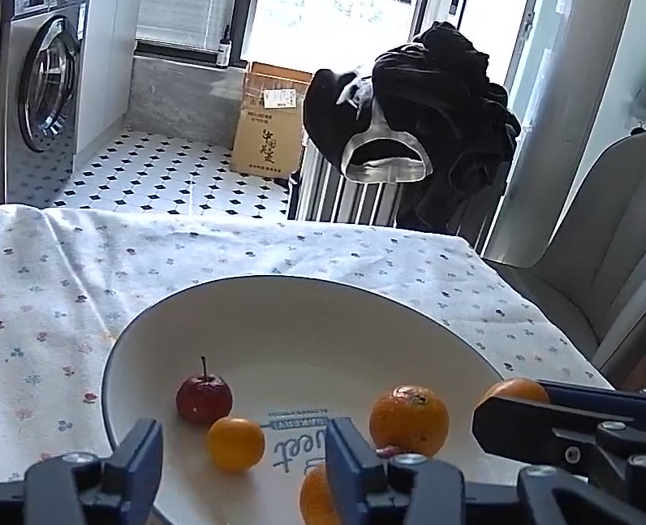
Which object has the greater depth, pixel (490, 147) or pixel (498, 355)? Pixel (490, 147).
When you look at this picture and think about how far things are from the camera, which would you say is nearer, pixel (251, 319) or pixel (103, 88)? Pixel (251, 319).
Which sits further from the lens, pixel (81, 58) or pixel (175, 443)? Pixel (81, 58).
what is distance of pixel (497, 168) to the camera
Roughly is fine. 47 inches.
